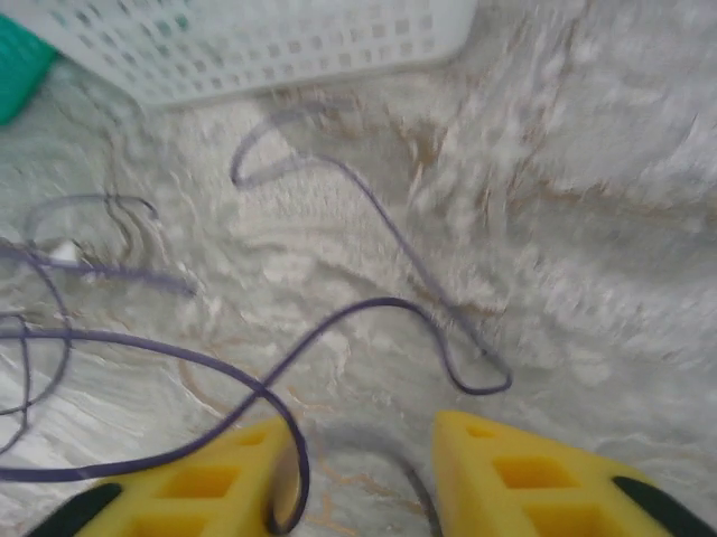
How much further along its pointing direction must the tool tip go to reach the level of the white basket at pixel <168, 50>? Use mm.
167 mm
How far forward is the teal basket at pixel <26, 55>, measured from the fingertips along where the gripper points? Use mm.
266 mm
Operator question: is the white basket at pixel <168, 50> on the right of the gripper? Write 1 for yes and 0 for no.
0
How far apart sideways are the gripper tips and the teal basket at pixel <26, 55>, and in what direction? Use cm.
left 23 cm
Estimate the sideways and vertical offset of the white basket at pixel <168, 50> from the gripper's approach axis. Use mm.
left 93 mm, up 78 mm
